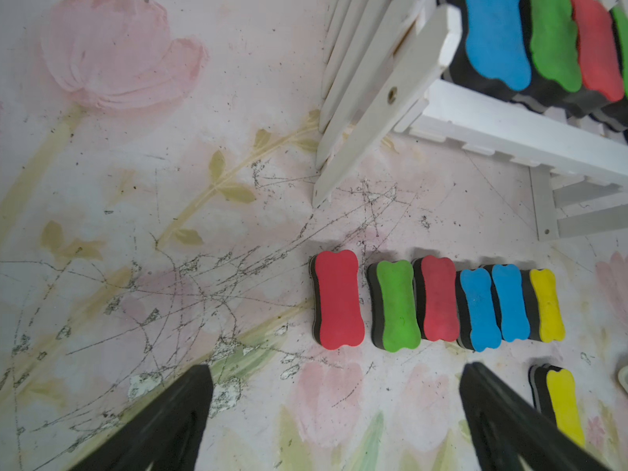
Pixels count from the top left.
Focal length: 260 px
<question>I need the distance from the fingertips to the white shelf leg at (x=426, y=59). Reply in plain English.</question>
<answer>Straight-line range from the fingertips to the white shelf leg at (x=426, y=59): 0.110 meters.</answer>
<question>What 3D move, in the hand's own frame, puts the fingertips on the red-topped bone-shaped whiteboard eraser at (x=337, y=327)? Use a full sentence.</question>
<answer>In the end effector's own frame, reaching the red-topped bone-shaped whiteboard eraser at (x=337, y=327) takes a move of 0.001 meters to the right, 0.069 meters down and 0.089 meters forward.</answer>
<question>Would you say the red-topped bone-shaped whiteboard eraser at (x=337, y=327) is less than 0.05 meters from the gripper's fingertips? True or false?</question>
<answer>false</answer>
